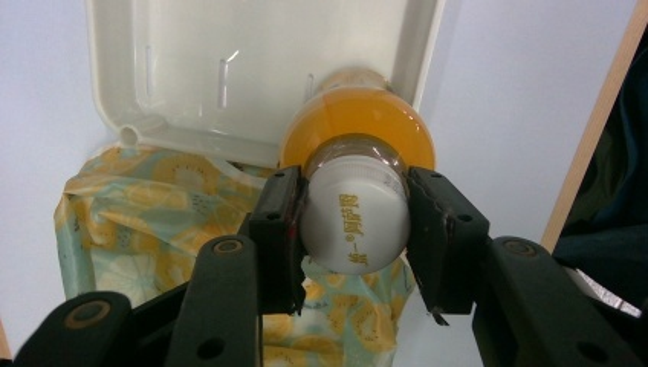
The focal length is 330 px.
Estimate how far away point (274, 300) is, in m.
0.082
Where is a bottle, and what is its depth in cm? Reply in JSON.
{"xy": [356, 141], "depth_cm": 12.1}
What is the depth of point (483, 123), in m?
0.235
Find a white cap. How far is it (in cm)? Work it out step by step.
Pixel: (353, 225)
Endpoints: (354, 156), (354, 272)
Size in pixels = 272 - 156 = 116 px
Actual size ≈ 3.3 cm
Depth = focal length · actual size / size in pixels = 330 · 3.3 / 116 = 9.4 cm
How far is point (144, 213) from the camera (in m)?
0.159
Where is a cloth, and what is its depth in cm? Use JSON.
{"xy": [152, 201], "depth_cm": 16.1}
